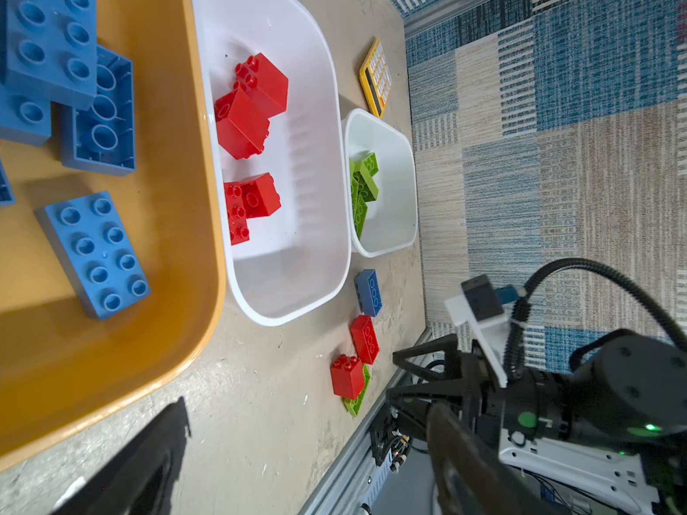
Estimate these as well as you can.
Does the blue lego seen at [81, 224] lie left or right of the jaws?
left
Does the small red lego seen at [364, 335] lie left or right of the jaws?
right
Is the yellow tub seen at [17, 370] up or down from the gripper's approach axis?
down
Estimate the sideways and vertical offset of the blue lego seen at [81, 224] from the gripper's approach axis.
123 millimeters left; 28 millimeters up
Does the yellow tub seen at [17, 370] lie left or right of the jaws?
left
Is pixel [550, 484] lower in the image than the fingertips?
yes
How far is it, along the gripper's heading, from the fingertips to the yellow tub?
~50 millimeters
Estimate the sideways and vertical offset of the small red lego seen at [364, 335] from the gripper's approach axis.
86 millimeters right; 206 millimeters down
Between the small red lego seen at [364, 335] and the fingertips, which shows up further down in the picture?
the fingertips
